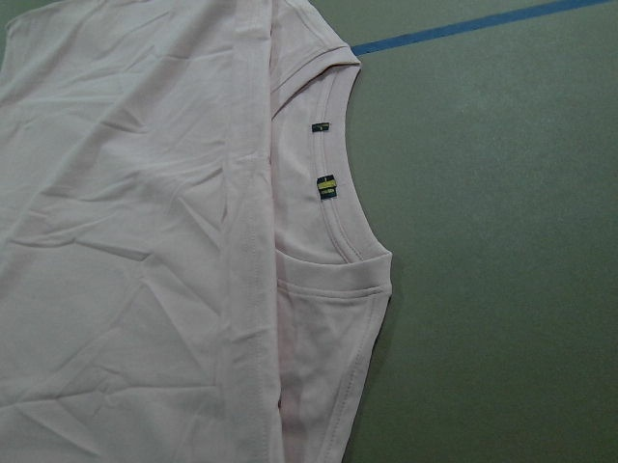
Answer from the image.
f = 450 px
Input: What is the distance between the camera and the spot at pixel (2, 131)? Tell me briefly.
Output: The spot at pixel (2, 131) appears at a camera distance of 416 mm.
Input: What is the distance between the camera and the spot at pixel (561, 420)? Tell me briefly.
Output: The spot at pixel (561, 420) appears at a camera distance of 209 mm.
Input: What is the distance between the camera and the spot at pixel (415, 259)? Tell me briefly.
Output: The spot at pixel (415, 259) appears at a camera distance of 259 mm.
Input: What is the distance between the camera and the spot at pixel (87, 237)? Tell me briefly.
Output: The spot at pixel (87, 237) appears at a camera distance of 333 mm.
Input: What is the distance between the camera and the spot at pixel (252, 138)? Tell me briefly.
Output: The spot at pixel (252, 138) appears at a camera distance of 321 mm.
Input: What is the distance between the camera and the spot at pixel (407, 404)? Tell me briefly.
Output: The spot at pixel (407, 404) appears at a camera distance of 229 mm.
